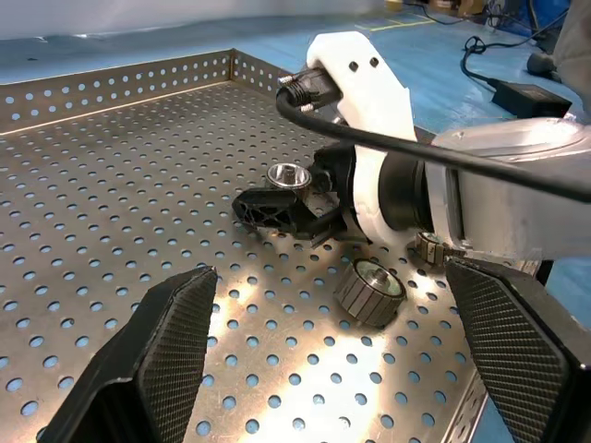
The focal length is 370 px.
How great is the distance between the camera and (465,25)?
41.62 inches

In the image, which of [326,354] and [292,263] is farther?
[292,263]

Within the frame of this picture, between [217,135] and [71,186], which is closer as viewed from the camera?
[71,186]

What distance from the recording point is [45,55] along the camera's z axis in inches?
17.03

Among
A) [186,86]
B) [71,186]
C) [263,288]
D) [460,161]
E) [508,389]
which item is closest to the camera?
[508,389]

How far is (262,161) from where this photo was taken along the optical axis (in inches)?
13.35

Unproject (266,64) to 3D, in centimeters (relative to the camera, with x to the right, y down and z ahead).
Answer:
(-3.4, -19.1, 43.6)

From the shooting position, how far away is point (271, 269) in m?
0.243

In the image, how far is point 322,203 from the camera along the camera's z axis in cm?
29.7

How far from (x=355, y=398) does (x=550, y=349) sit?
0.461ft

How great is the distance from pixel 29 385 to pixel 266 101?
1.202 ft

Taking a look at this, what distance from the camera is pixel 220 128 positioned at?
37.4cm

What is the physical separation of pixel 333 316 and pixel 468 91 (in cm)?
56.0

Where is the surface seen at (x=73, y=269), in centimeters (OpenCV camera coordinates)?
(-13.3, 2.8, 21.8)

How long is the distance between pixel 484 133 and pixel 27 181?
0.304 m

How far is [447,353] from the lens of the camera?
0.694 ft

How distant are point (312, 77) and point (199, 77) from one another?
0.303 meters

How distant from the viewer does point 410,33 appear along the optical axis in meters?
0.868

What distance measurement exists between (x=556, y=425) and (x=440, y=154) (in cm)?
8.9

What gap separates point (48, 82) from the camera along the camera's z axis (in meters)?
0.322

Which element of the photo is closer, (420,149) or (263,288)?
(420,149)

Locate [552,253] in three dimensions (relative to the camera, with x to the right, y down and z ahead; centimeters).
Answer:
(10.4, 1.2, 14.6)

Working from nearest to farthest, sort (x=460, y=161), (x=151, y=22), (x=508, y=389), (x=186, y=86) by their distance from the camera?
(x=508, y=389) → (x=460, y=161) → (x=186, y=86) → (x=151, y=22)
